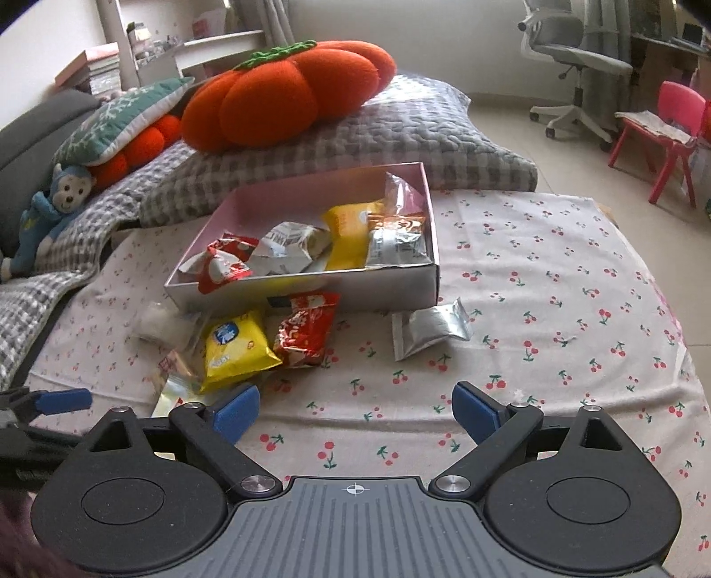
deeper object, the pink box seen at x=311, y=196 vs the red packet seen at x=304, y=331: the pink box
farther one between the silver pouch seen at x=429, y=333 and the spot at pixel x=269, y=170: the spot at pixel x=269, y=170
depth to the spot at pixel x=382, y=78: 17.0 in
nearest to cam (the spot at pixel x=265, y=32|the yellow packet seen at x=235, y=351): the yellow packet seen at x=235, y=351
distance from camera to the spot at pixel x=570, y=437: 2.6 in
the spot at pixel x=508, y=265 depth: 11.4 in
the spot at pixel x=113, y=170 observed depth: 23.0 in
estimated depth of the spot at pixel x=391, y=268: 9.5 in
